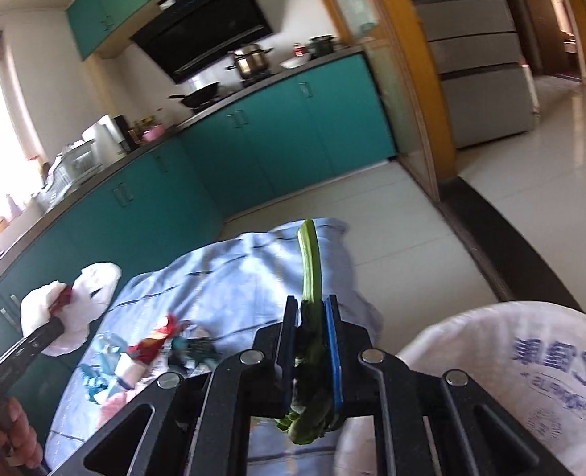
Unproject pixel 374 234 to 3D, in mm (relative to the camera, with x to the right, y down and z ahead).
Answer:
(366, -17, 1196)

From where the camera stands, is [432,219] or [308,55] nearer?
[432,219]

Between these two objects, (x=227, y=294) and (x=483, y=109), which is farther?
(x=483, y=109)

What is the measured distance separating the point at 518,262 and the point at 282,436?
0.93 meters

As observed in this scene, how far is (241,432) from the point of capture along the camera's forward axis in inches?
2.07

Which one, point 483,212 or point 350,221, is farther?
point 350,221

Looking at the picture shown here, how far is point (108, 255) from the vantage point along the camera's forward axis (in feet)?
3.03

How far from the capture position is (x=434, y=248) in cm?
96.6

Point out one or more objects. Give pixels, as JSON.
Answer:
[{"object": "white-lined trash bin", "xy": [540, 391]}, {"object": "green vegetable stalk", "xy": [308, 253]}]

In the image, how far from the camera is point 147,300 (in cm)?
50.4

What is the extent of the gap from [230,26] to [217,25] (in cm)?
9.2

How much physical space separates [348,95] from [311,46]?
434 mm

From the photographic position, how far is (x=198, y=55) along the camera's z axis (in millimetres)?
1670

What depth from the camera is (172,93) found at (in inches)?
75.53

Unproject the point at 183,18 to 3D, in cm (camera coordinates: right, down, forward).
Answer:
(-79.6, -150.6, 132.8)

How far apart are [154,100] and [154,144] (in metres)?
0.95

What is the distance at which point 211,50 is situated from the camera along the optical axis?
1.66 meters

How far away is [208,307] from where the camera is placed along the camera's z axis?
1.335 feet
